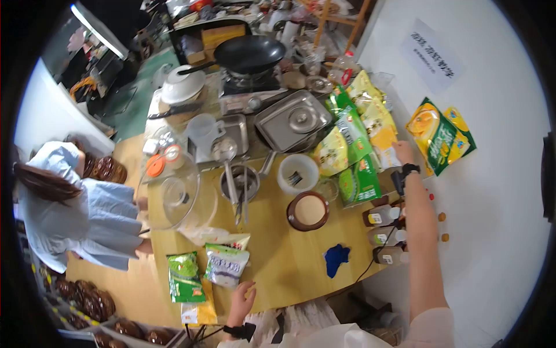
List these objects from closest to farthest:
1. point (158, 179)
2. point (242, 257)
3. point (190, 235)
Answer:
point (190, 235) → point (242, 257) → point (158, 179)

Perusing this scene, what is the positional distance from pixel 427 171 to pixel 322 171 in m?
0.450

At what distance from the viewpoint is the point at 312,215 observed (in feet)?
1.815

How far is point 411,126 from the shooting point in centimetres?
56.1

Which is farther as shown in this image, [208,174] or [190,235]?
[208,174]

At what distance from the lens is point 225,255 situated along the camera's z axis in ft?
1.712

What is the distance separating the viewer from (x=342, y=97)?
2.164 feet

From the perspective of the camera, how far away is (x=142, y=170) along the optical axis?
1.993 ft

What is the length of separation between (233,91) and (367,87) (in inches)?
23.28

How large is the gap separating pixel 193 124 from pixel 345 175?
0.612 meters

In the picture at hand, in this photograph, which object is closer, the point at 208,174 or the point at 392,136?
the point at 392,136

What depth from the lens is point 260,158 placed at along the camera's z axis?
0.607 meters

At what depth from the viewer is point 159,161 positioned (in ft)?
2.115

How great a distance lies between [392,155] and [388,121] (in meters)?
0.126

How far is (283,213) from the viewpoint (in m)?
0.679

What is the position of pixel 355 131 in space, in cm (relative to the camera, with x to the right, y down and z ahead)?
(27.7, -17.9, 64.5)

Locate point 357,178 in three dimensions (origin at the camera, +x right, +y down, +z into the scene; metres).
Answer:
(0.258, 0.004, 0.595)

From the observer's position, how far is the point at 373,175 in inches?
21.69

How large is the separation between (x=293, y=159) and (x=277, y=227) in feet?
0.847

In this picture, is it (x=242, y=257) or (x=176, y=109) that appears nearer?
(x=242, y=257)

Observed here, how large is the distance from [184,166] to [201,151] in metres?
0.093

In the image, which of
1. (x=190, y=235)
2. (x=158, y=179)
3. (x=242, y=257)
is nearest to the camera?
(x=190, y=235)

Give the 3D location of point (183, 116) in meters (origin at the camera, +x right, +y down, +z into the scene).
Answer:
(-0.464, -0.279, 0.688)
